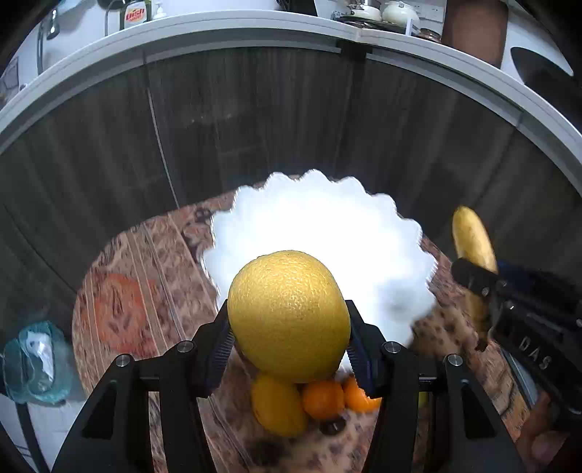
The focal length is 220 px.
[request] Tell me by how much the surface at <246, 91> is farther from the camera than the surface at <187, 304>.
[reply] 86 millimeters
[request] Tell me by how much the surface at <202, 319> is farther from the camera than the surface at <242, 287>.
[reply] 165 millimeters
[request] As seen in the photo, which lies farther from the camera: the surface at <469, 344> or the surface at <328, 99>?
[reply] the surface at <328, 99>
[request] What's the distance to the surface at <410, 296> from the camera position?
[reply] 246 millimeters
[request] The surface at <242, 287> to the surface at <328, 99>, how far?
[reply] 523 millimeters
